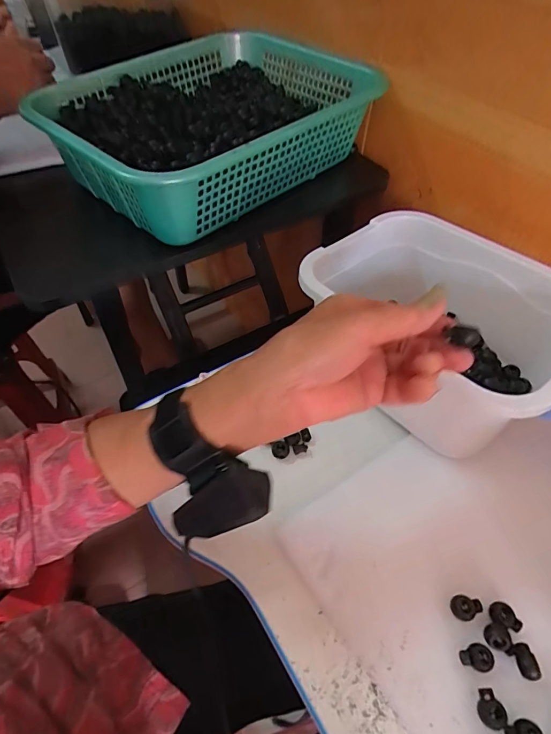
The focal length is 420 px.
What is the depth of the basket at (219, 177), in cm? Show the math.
Endpoints: (70, 173), (386, 78)
Real span ≈ 43.8 cm
Apparent span = √((386 - 70)² + (173 - 78)²) = 330 px
Distance from the camera = focal length × real span / apparent span = 420 × 43.8 / 330 = 55.7 cm
